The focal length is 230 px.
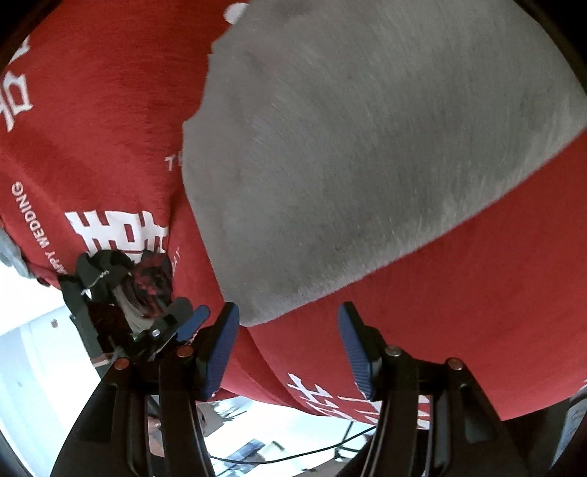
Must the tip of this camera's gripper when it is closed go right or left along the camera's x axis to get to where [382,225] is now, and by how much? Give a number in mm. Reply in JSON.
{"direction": "right", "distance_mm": 45}

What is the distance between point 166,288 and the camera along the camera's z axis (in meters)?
0.583

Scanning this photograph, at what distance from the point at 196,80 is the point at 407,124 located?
288mm

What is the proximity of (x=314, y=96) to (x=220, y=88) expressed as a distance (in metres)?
0.150

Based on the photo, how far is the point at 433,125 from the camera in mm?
70

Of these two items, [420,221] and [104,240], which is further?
[104,240]

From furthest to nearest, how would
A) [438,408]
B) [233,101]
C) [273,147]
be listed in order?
[233,101] > [273,147] > [438,408]

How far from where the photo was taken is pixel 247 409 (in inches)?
90.29

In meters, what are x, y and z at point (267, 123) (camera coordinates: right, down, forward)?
(-0.015, -0.095, 0.151)

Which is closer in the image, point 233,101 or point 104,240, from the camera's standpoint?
point 233,101

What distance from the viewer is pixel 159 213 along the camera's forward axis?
0.424 metres

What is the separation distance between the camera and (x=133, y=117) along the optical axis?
218 mm

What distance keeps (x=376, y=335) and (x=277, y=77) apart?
0.177 meters

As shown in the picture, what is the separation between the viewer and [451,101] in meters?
0.060

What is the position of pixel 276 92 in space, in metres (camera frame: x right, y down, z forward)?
(-0.008, -0.116, 0.137)

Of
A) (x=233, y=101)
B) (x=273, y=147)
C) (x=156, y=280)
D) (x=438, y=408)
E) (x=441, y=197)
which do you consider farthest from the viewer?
(x=156, y=280)

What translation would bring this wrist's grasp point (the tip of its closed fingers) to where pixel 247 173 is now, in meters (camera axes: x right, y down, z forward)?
(-0.034, -0.100, 0.050)

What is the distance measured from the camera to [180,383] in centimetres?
5.9

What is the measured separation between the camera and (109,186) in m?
0.319

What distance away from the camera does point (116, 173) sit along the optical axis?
29.4cm

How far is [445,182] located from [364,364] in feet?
0.265

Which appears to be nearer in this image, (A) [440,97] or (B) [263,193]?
(A) [440,97]

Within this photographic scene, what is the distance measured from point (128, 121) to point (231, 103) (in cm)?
17.1

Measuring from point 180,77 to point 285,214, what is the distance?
25.0 cm

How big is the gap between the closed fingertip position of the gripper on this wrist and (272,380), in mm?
292

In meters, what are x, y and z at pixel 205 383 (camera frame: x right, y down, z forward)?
(-0.029, 0.048, 0.067)

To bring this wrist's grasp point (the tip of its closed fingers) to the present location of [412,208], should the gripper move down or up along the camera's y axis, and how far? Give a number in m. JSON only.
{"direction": "up", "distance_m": 0.055}
